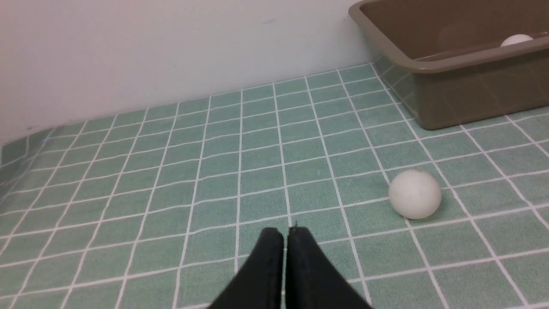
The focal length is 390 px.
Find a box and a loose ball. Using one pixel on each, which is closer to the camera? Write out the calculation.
Box: at (454, 92), depth ≈ 36.8 cm
Loose ball: at (414, 194), depth ≈ 30.3 cm
Compare the depths: 30.3 < 36.8
Closer to the camera: loose ball
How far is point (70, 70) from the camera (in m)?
0.53
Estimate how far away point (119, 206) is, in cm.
39.6
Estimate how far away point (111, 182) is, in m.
0.43
